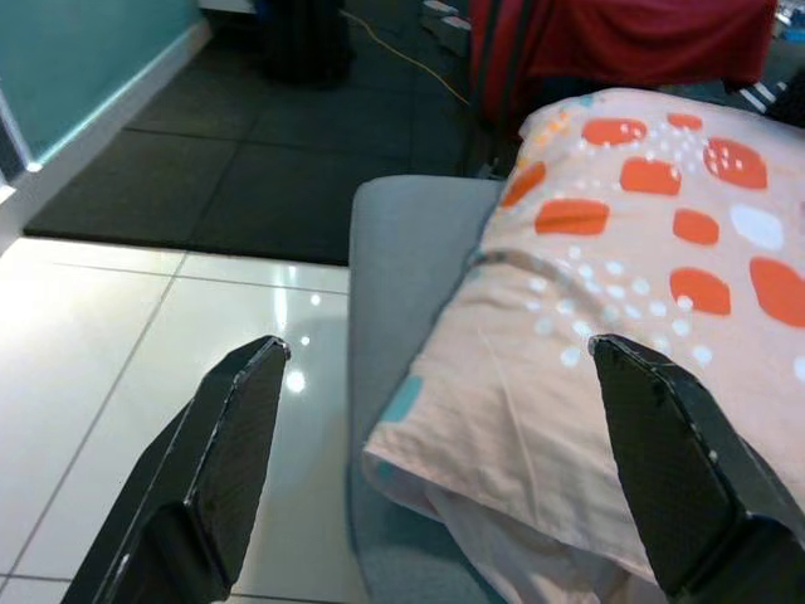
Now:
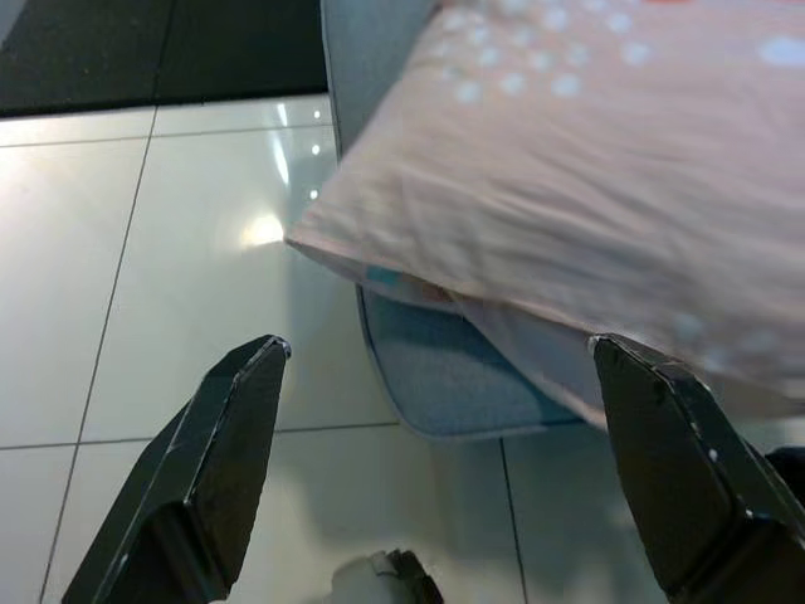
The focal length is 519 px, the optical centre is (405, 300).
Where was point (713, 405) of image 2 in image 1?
on the gripper
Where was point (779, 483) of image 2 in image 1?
on the gripper
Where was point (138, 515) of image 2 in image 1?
on the gripper
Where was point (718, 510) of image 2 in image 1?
on the gripper
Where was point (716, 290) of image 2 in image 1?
hidden
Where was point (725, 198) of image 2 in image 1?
hidden
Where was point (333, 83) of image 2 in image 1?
[357, 271]
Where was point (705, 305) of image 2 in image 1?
hidden
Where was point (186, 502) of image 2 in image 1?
on the gripper
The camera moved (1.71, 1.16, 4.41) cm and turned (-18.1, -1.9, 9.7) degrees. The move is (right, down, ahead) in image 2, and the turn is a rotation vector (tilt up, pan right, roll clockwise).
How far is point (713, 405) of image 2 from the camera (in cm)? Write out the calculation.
In image 1: it moves with the camera, so can't triangulate
Depth ≈ 8.1 cm
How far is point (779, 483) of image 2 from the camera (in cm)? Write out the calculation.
In image 1: it moves with the camera, so can't triangulate
Depth ≈ 7.0 cm
